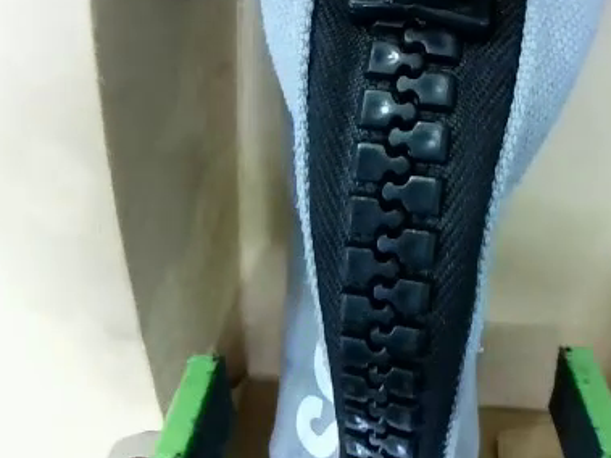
### Please report the distance between the lens and point (105, 289).
Options: 132 millimetres | 205 millimetres
132 millimetres

### From this vantage point, how far off is point (195, 278)?
Options: 177 millimetres | 126 millimetres | 249 millimetres | 351 millimetres
177 millimetres

### Figure out whether point (133, 397) or point (544, 252) is nearer the camera.
Options: point (133, 397) | point (544, 252)
point (133, 397)

### As seen in the photo, which lies farther from the camera: point (215, 242) or point (536, 37)?
Options: point (536, 37) | point (215, 242)
point (215, 242)

### What depth would a depth sensor at the camera report for point (358, 236)?
Options: 362 millimetres | 88 millimetres | 179 millimetres | 732 millimetres
88 millimetres

